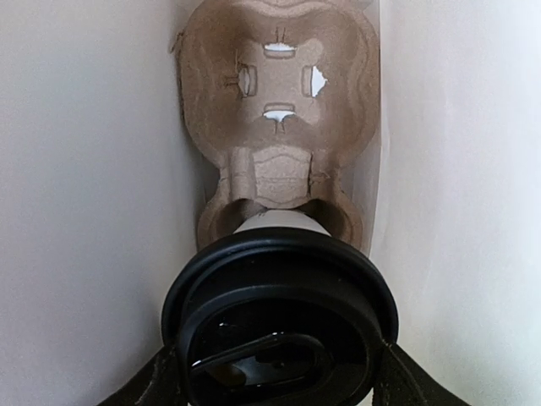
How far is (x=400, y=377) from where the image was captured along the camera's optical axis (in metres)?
0.063

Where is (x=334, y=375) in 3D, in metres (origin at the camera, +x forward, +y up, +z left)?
(0.076, -0.054, -0.018)

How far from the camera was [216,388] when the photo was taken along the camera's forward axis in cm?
7.7

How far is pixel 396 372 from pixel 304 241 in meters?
0.048

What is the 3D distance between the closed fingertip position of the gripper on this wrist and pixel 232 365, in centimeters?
2.2

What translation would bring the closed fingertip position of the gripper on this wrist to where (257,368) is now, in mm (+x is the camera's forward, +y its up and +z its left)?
(-15, 4, 7)

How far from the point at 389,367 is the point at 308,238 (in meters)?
0.046

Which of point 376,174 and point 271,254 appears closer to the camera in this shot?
point 271,254

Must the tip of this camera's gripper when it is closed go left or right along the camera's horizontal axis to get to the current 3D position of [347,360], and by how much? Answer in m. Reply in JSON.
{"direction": "right", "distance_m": 0.020}

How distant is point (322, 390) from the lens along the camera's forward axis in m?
0.077

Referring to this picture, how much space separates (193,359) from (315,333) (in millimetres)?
37

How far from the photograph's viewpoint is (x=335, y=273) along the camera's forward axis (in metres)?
0.082

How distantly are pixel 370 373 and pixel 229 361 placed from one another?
44 mm

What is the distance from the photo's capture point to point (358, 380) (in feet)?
0.253

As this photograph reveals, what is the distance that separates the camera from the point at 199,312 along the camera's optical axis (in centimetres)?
7.3

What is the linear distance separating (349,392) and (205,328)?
52mm

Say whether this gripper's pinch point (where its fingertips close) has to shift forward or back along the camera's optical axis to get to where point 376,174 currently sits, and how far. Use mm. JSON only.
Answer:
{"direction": "forward", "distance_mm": 156}

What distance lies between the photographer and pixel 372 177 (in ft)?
0.812

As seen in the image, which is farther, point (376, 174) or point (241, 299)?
point (376, 174)

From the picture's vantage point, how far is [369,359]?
7.5 cm

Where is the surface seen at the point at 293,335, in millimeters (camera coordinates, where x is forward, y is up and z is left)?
(73, -37, -5)

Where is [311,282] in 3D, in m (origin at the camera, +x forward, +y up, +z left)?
(0.075, -0.022, -0.010)

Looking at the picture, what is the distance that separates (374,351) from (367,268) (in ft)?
0.087

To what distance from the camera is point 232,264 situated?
3.26 inches

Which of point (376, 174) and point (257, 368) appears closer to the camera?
point (257, 368)
